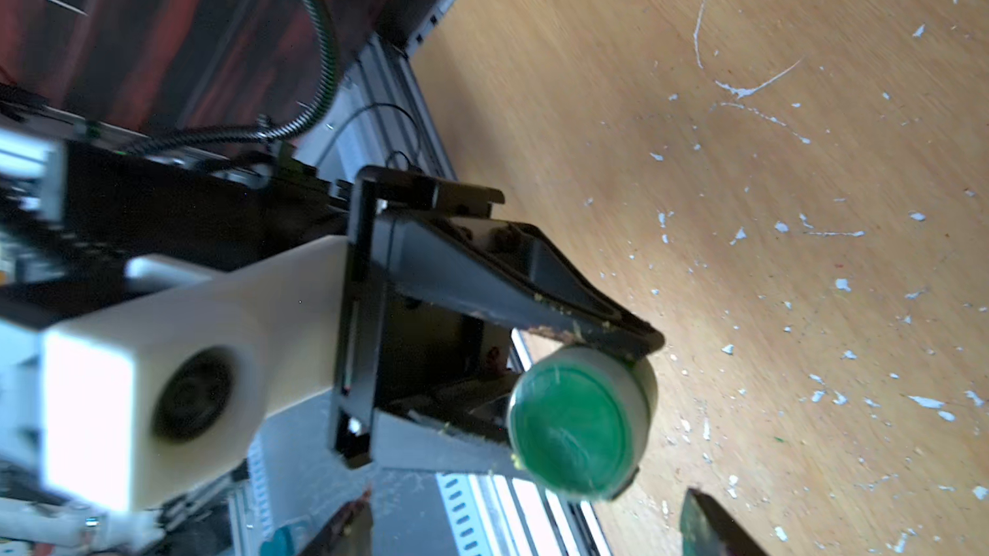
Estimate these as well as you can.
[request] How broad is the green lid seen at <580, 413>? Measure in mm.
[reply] Around 33 mm.
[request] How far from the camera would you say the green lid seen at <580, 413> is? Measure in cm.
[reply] Around 10.4 cm.
